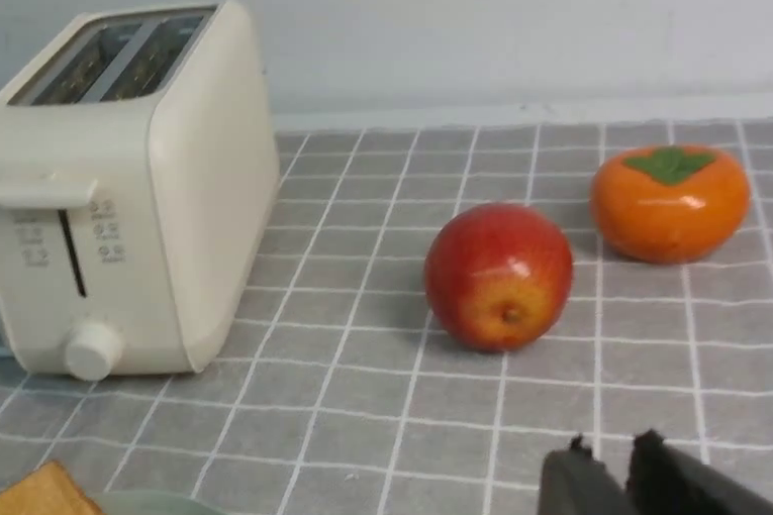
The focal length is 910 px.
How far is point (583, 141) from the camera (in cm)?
72.3
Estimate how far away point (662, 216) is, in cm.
54.2
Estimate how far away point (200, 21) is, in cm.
59.7
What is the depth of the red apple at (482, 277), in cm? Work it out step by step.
True size: about 7.9 cm
Edges: (423, 277), (571, 277)
Size in the image = 571 - 423 = 148 px
Distance = focal length * true size / size in the image = 910 * 7.9 / 148 = 48.6 cm
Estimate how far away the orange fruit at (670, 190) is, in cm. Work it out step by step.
True size: about 7.4 cm
Edges: (670, 145), (670, 263)
Size in the image = 263 - 145 = 118 px
Distance = focal length * true size / size in the image = 910 * 7.4 / 118 = 57.1 cm
